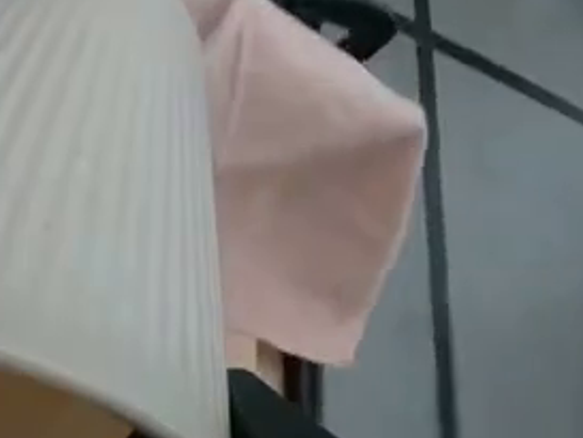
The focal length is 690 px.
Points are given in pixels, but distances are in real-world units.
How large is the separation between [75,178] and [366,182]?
27.9cm

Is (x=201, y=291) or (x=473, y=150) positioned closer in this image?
(x=201, y=291)

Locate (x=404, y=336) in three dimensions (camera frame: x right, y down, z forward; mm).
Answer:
(267, 292, 1776)

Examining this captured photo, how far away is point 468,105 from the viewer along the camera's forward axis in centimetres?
225.8

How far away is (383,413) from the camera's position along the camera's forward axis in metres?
1.65

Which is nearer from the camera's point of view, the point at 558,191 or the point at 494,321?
the point at 494,321

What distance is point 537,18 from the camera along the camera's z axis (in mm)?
2664

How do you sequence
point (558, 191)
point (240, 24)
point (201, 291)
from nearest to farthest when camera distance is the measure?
point (201, 291)
point (240, 24)
point (558, 191)

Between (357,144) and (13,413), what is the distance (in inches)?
9.06

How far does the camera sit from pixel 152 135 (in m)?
0.11

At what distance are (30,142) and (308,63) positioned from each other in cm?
20.3

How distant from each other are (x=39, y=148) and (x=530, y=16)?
2.77 m

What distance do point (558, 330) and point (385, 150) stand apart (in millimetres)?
1997

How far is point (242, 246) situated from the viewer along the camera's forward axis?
0.39 meters

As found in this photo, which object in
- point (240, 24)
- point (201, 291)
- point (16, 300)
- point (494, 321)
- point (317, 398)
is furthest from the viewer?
point (494, 321)

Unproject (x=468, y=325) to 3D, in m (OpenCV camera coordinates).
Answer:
(0.451, 0.286, 1.935)

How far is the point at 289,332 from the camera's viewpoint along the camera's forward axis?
16.93 inches

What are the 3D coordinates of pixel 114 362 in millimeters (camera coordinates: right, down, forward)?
(-19, 15, 71)

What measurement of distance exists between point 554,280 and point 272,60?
6.960 feet

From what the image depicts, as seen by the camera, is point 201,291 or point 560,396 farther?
point 560,396

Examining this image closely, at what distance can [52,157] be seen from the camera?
3.59 inches

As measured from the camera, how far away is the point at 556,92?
2585 millimetres

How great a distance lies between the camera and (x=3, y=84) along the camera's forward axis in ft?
0.33
